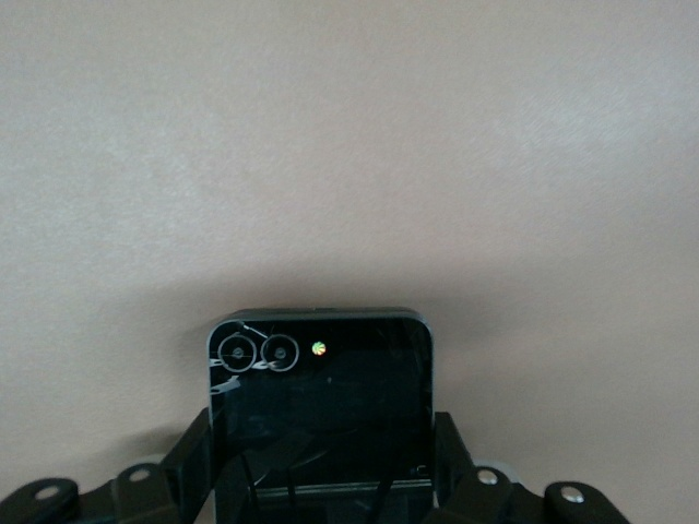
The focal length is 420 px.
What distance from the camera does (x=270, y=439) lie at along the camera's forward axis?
135 millimetres

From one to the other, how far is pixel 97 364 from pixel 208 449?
4.7 cm

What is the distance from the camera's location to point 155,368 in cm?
14.4

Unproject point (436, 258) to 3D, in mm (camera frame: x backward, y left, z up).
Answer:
(-164, -32, 3)

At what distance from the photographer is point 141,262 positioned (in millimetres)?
142

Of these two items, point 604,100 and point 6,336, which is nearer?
point 6,336

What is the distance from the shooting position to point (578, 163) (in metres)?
0.177

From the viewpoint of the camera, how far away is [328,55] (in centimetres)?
15.3

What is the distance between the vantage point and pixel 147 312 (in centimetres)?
14.3

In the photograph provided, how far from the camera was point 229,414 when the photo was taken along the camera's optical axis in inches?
5.23

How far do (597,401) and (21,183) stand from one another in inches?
9.21

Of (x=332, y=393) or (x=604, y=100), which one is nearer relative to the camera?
(x=332, y=393)

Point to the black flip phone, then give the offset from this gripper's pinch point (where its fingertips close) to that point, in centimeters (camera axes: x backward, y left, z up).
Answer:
[318, 409], offset (2.9, 0.1, 1.6)

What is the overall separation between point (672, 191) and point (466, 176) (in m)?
0.100

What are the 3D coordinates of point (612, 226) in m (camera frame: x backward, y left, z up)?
(-0.181, -0.112, 0.017)

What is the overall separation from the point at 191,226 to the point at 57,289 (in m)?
0.047

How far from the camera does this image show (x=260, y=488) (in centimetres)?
13.6
